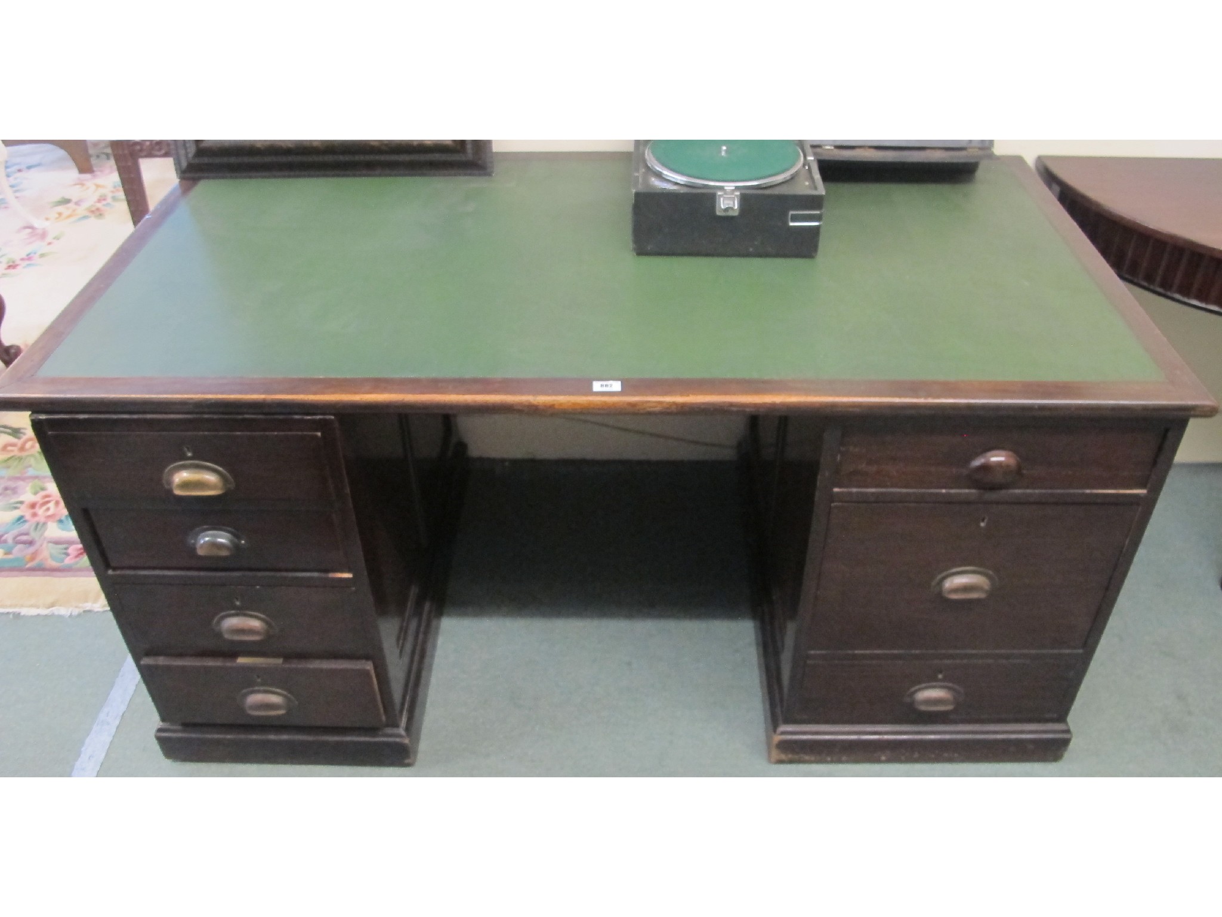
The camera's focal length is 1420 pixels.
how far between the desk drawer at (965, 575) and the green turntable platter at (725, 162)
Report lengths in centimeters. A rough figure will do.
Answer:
Estimated: 75 cm.
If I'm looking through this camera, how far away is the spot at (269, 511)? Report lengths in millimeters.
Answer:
Its depth is about 2145 mm.
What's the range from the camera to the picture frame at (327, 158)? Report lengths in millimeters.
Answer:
2492 mm, roughly.
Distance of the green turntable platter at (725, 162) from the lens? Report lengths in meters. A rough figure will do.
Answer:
The camera is 2.24 m from the green turntable platter at (725, 162).
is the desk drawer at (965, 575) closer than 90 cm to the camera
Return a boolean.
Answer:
False
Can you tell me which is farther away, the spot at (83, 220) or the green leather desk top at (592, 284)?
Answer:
That would be the spot at (83, 220).
